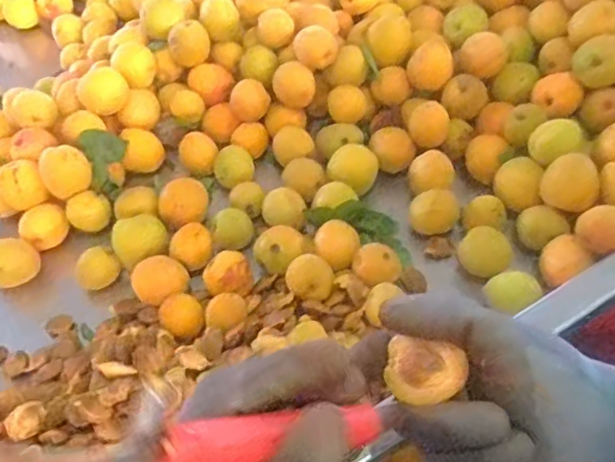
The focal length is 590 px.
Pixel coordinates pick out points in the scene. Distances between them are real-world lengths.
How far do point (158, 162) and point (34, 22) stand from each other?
1.133ft

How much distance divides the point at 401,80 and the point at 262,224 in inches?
7.83

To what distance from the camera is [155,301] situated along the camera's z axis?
0.462m

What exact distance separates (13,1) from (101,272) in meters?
0.471

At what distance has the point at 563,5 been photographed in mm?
561

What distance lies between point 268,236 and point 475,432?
0.261 metres

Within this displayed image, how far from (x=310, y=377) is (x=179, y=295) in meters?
0.270

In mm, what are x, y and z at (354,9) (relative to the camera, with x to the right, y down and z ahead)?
(50, -238, 632)

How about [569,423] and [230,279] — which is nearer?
[569,423]

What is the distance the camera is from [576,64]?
1.707ft

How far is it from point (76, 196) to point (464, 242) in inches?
13.40

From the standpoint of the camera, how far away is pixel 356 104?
1.867 feet

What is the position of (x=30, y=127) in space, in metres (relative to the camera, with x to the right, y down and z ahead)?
(-0.258, -0.096, 0.549)

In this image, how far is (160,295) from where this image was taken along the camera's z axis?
463 mm

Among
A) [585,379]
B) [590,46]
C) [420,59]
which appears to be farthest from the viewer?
[420,59]

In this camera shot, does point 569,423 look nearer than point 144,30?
Yes

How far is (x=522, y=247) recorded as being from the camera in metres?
0.501

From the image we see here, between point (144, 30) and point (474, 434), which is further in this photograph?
point (144, 30)

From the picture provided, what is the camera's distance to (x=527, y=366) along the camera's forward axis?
0.259 metres

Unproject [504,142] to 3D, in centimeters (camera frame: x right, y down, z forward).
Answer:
(17.6, -7.9, 52.5)

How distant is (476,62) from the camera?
0.563m

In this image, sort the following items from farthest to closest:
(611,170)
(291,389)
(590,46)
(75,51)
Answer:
(75,51) > (590,46) > (611,170) > (291,389)

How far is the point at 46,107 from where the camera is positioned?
22.35 inches
